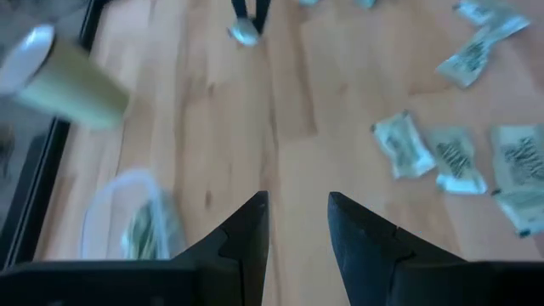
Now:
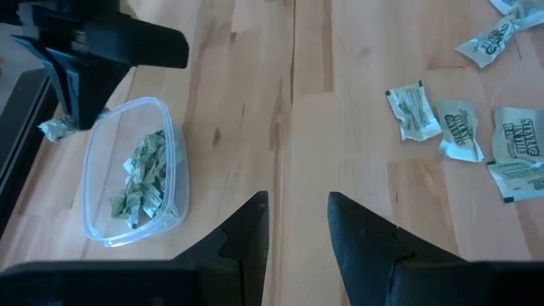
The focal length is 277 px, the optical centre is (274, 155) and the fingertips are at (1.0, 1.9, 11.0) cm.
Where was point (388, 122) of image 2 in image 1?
[378, 161]
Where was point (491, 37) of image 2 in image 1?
[471, 52]
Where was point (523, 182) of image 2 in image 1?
[537, 211]
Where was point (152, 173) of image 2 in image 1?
[147, 252]
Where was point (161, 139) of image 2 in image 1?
[151, 214]
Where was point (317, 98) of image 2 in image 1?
[302, 143]
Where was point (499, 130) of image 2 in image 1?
[498, 154]
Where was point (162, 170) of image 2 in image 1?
[155, 248]
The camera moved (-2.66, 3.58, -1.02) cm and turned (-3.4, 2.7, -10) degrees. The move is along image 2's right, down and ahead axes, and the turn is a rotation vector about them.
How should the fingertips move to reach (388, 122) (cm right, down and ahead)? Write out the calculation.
Match in image 1: (378, 161)
Lens distortion: small
With the camera's turn undone = (378, 161) rotated by (3.4, -2.7, 10) degrees = (362, 161)
Parallax in y = 161 − 122 = 39 px
Pixels from centre = 161 − 155 = 6 px
Depth = (focal length × move down − pixels from centre × move ahead) ÷ parallax = (277 × 3.58 − 6 × (-1.02)) ÷ 39 = (991.66 − (-6.12)) ÷ 39 = 997.78 ÷ 39 = 25.6 cm
Right of the camera = (x − centre x) × depth ÷ focal length = (388 − 274) × 25.6 ÷ 277 = 10.5 cm
Down from the camera = (y − centre y) × depth ÷ focal length = (122 − 155) × 25.6 ÷ 277 = -3.0 cm
From the fingertips = (right, down, depth) − fingertips = (10.5, -3.0, 25.6) − (1.0, 1.9, 11.0) = (9.5, -4.9, 14.6) cm
Would the fingertips close on that exact spot? no
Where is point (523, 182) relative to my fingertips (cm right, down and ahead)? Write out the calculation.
Match in image 1: (537, 211)
Lens distortion: small
With the camera's turn undone = (537, 211) rotated by (3.4, -2.7, 10) degrees = (498, 233)
Parallax in y = 233 − 182 = 51 px
Pixels from centre = 233 − 155 = 78 px
Depth = (focal length × move down − pixels from centre × move ahead) ÷ parallax = (277 × 3.58 − 78 × (-1.02)) ÷ 51 = (991.66 − (-79.56)) ÷ 51 = 1071.22 ÷ 51 = 21.0 cm
Right of the camera ≈ 19.2 cm
Down from the camera ≈ 2.1 cm
From the fingertips = (right, down, depth) − fingertips = (19.2, 2.1, 21.0) − (1.0, 1.9, 11.0) = (18.2, 0.2, 10.0) cm
Would the fingertips close on that exact spot? no
